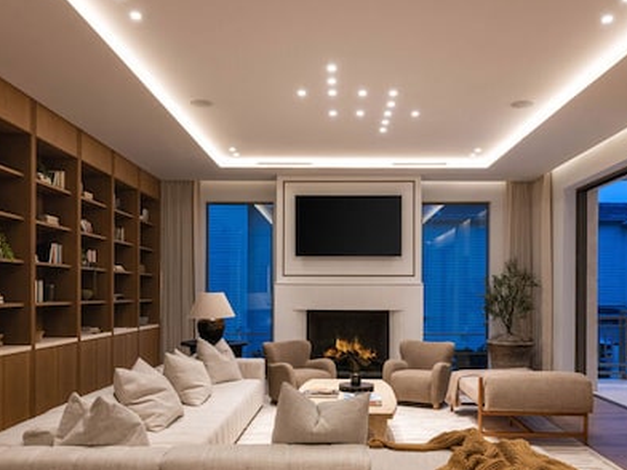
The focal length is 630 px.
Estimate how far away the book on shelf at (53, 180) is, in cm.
612.5
